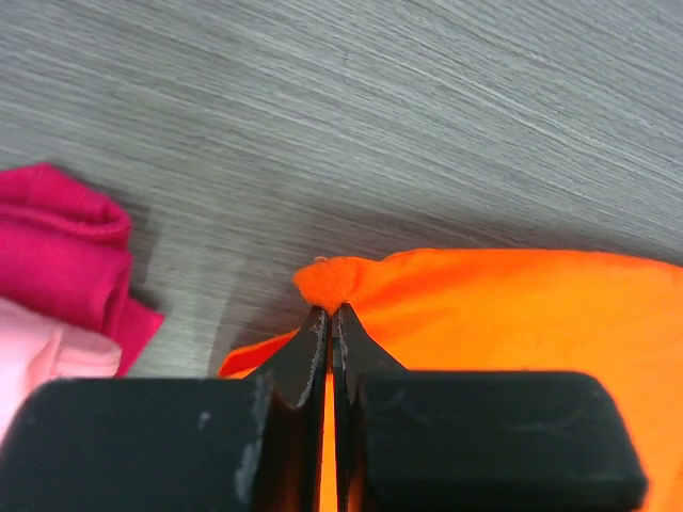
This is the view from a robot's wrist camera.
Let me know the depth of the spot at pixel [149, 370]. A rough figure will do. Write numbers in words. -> Twenty centimetres
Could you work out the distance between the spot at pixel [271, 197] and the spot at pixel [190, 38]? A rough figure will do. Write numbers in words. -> Seven centimetres
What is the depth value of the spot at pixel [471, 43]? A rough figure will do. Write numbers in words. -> Twenty centimetres
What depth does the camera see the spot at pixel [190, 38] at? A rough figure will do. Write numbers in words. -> Seventeen centimetres
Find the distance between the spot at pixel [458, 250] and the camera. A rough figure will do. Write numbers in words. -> Twenty-one centimetres
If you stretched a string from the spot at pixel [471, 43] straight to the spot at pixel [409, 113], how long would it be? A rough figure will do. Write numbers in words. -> Five centimetres
